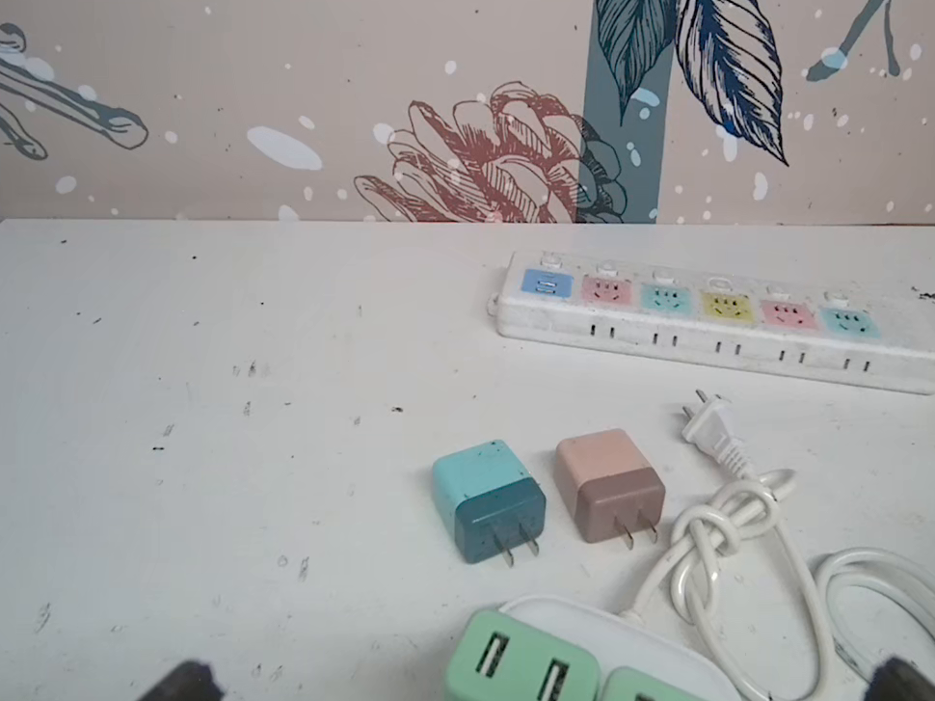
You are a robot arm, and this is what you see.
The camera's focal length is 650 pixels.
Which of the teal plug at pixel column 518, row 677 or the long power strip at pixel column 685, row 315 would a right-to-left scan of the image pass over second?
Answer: the teal plug
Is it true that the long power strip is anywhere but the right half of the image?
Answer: no
